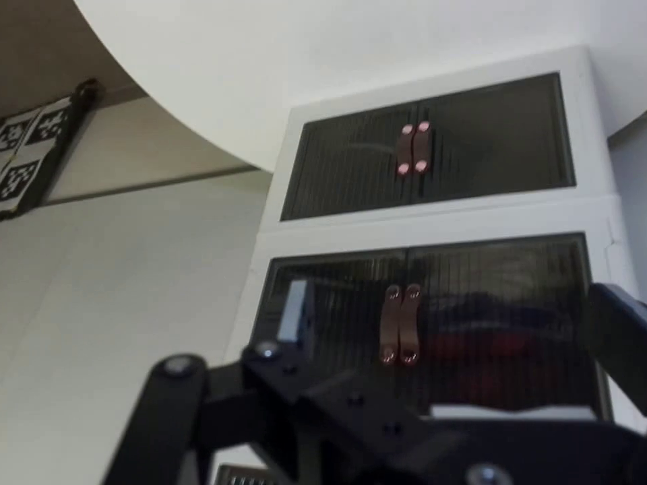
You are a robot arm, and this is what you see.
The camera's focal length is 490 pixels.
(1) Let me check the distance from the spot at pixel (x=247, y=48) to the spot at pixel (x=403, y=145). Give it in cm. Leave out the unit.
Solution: 29.4
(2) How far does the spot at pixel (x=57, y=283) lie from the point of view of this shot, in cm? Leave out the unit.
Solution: 131.8
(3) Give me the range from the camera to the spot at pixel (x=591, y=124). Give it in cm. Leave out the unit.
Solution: 56.8
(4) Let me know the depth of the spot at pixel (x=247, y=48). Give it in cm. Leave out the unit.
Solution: 76.7
